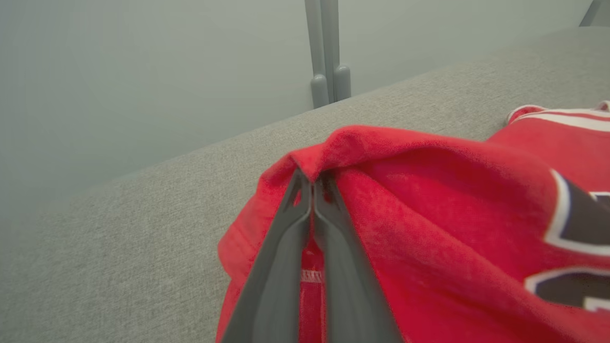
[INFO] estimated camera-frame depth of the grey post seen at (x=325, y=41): 52.3 cm
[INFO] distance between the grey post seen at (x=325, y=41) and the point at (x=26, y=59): 48.7 cm
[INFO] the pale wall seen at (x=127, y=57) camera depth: 38.8 cm
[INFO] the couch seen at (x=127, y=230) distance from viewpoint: 19.7 cm
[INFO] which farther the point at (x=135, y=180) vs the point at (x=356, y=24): the point at (x=356, y=24)
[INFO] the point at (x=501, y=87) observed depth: 25.3 cm
